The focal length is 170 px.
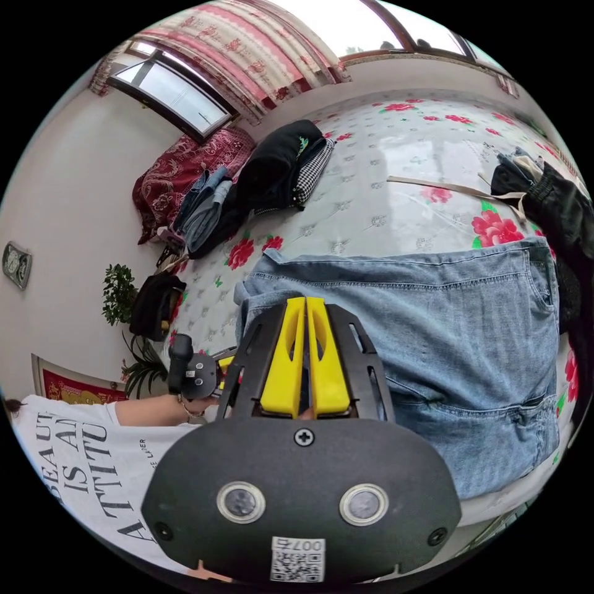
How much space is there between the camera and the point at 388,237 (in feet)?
1.240

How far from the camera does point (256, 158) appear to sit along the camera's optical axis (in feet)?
1.465

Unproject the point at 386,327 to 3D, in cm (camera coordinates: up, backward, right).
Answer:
(-4.5, -29.7, 16.7)

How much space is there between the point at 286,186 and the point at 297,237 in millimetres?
206

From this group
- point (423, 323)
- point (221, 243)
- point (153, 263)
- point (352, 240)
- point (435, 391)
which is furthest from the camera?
point (153, 263)

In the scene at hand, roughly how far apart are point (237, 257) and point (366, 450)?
76.4 centimetres

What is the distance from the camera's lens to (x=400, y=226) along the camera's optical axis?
370mm

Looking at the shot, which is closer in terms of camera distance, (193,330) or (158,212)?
(193,330)

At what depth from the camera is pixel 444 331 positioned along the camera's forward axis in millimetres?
233

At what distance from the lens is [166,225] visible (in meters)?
1.213

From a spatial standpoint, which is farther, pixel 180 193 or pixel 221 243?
pixel 180 193

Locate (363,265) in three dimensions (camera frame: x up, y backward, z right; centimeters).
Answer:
(8.2, -35.6, 14.5)

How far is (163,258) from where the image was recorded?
52.35 inches

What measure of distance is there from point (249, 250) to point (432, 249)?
630 millimetres

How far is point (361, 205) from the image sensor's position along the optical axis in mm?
457

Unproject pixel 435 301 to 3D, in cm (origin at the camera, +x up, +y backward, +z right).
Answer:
(0.4, -27.0, 26.4)

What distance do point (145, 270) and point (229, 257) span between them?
1.362 m

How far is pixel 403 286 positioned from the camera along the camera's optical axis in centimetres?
31.1

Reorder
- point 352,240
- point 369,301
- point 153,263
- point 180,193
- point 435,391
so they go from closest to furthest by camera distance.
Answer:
point 435,391, point 369,301, point 352,240, point 180,193, point 153,263

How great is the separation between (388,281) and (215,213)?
2.624 ft

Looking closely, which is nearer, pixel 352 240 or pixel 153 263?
pixel 352 240

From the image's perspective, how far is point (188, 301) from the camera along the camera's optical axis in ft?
2.772

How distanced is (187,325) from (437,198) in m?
1.102
